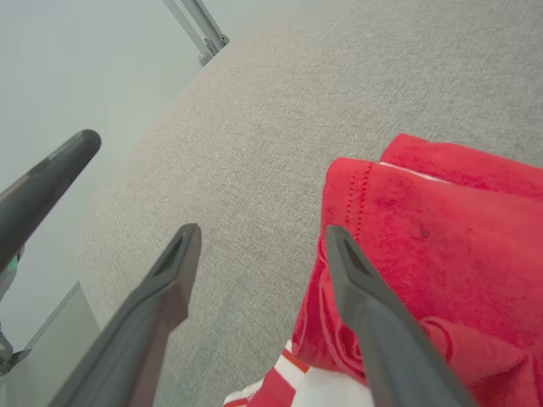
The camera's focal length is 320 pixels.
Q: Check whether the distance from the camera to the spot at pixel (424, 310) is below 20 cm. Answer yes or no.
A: yes
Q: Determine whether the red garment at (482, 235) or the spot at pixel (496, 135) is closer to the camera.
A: It's the red garment at (482, 235).
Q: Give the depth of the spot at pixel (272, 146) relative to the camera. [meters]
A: I'd say 0.270 m.
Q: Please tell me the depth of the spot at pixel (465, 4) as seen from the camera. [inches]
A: I'd say 10.1 in.
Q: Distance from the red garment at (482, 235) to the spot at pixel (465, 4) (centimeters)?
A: Roughly 24.3 cm.
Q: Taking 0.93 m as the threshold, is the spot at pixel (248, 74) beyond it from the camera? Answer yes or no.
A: no
